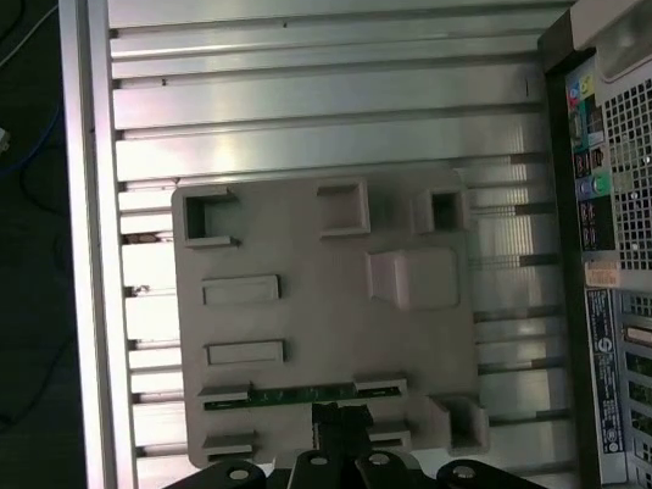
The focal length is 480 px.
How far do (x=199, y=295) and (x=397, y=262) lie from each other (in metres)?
0.172

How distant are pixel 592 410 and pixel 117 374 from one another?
350 millimetres

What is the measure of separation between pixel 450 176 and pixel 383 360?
0.146 meters

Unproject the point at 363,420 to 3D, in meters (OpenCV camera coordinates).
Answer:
(0.012, 0.055, 0.151)

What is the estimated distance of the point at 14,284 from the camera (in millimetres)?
1152

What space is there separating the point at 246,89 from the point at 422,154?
143 mm

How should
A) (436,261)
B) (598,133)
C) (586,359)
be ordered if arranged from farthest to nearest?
(586,359)
(598,133)
(436,261)

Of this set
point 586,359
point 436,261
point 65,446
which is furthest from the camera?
point 65,446

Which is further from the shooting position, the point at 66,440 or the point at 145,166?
the point at 66,440

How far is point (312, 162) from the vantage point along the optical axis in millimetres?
366

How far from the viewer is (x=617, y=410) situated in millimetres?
353

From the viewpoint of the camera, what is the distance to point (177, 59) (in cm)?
36.3

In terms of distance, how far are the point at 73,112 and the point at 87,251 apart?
4.17 inches

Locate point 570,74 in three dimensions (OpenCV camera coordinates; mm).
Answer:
(178, -123, 351)

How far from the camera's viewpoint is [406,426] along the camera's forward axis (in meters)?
0.356

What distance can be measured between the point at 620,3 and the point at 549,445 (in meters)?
0.306

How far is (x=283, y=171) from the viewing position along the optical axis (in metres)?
0.365

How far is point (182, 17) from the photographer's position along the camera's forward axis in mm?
364

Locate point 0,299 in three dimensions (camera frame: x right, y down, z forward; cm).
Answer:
(-79.8, 13.5, 114.9)

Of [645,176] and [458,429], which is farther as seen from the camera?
[458,429]

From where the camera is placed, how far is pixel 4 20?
1181 millimetres

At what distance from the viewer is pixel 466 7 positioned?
0.378 m

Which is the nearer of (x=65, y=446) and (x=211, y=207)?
(x=211, y=207)
